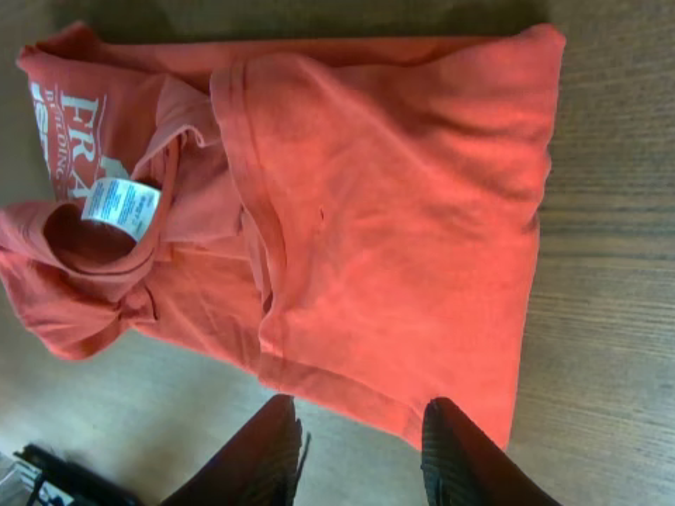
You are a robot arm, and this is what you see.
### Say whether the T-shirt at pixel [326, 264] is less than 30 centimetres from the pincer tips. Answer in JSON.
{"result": true}

